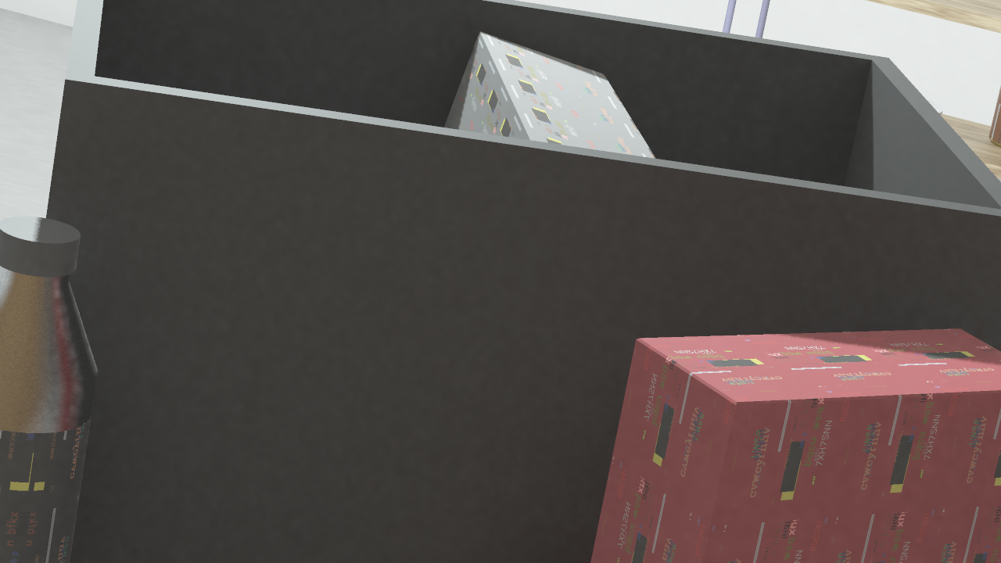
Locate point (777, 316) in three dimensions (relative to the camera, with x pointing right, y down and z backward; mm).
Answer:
(109, 14, -1167)

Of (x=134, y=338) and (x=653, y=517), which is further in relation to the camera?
(x=134, y=338)

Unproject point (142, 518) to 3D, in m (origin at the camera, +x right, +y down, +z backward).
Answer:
(-0.140, 0.093, -1.168)

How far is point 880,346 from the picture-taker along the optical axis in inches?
43.84

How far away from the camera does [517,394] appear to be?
1.167 metres

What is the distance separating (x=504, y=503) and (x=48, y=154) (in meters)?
3.094

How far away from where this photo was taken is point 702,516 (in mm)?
1039

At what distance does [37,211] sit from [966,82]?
1.423 meters

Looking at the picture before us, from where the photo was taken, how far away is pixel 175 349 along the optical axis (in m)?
1.147

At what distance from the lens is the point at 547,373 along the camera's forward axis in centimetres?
116.5

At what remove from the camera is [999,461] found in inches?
43.31

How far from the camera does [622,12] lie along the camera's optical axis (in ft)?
15.093

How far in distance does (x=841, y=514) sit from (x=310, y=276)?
226 mm

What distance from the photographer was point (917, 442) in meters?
1.074

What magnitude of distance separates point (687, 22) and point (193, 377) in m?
3.470

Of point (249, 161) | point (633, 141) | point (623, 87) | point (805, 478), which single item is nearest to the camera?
point (805, 478)

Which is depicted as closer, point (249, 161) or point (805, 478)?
point (805, 478)

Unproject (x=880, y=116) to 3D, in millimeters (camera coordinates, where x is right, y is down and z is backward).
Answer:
(175, -76, -1370)

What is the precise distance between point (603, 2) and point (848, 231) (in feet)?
11.394

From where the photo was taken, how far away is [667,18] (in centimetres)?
457.9

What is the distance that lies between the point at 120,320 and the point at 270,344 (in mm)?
58

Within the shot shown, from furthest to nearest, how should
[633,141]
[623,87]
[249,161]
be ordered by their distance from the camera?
[623,87]
[633,141]
[249,161]

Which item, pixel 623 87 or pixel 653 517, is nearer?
pixel 653 517
